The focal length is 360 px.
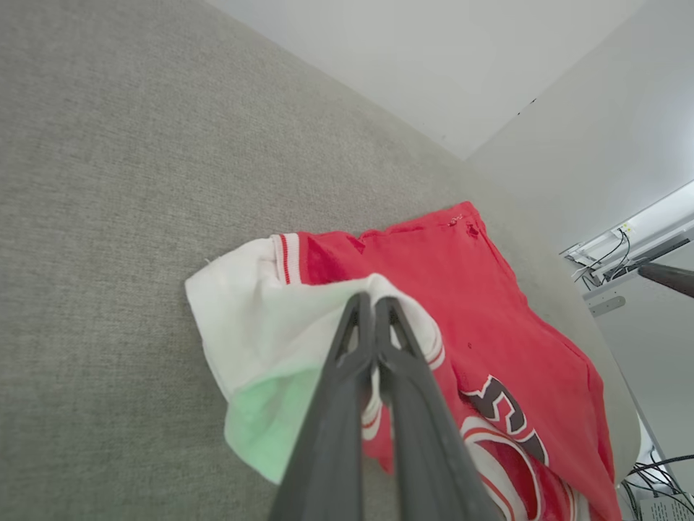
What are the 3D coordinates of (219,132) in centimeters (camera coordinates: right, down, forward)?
(-8.0, -8.1, 22.8)

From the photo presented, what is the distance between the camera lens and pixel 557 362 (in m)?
0.319

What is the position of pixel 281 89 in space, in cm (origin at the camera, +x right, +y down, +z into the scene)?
(-5.4, -14.1, 29.5)

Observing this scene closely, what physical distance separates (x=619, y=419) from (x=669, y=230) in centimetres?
154.9

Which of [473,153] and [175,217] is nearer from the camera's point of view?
[175,217]

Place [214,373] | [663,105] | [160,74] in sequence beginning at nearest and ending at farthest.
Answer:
[214,373], [160,74], [663,105]

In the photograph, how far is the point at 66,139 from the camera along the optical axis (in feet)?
0.562

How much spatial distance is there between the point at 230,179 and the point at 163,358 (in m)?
0.107

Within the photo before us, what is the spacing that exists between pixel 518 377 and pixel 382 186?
0.192m

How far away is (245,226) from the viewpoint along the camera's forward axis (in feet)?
0.672

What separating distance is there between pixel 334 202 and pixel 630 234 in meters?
1.745

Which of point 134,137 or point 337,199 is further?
point 337,199

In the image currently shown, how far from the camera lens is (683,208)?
1314 mm

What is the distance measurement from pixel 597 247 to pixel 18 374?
74.23 inches

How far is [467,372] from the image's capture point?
238 millimetres

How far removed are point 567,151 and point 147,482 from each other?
1057mm

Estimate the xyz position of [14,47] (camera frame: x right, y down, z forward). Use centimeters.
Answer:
(-16.7, -10.7, 17.9)

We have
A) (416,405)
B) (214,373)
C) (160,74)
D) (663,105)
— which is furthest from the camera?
(663,105)

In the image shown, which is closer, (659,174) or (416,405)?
(416,405)

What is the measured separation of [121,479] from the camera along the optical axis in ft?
0.440

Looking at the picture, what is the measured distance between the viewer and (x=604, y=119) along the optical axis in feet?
2.648

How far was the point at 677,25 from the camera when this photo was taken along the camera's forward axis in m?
0.612

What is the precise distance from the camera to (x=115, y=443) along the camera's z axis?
13.7 centimetres
